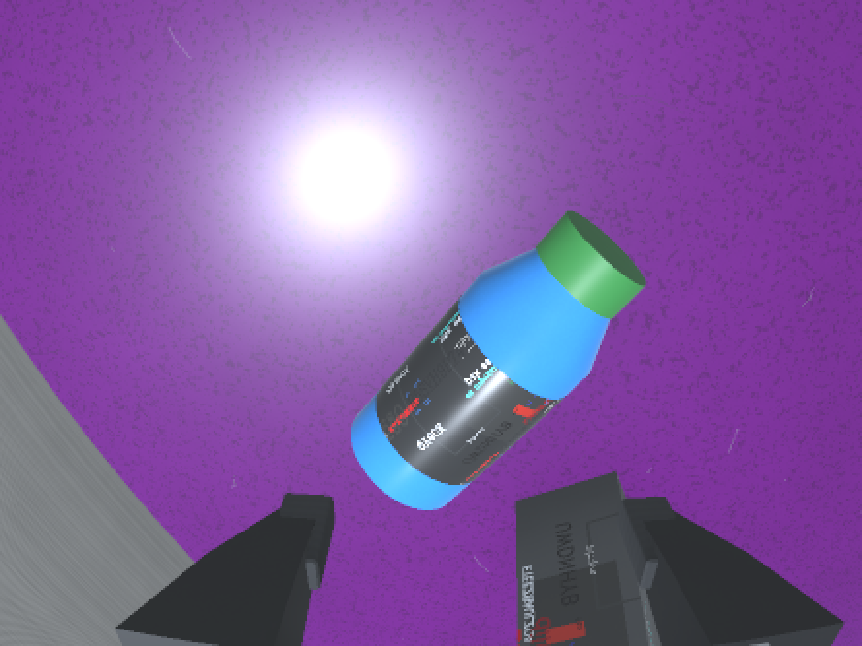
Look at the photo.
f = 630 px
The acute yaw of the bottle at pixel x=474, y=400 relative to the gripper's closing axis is 55 degrees.
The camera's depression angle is 60 degrees.
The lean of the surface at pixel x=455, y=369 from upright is 49 degrees.
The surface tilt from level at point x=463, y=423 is 8 degrees.
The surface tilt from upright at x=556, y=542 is 0 degrees.
